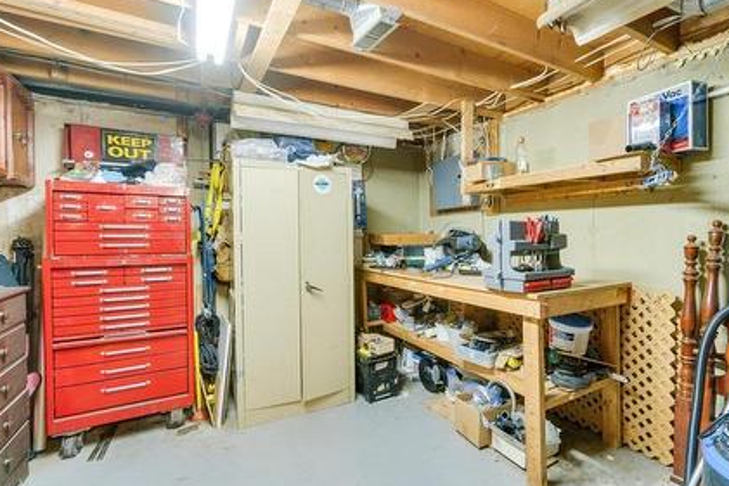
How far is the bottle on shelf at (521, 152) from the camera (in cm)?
298.2
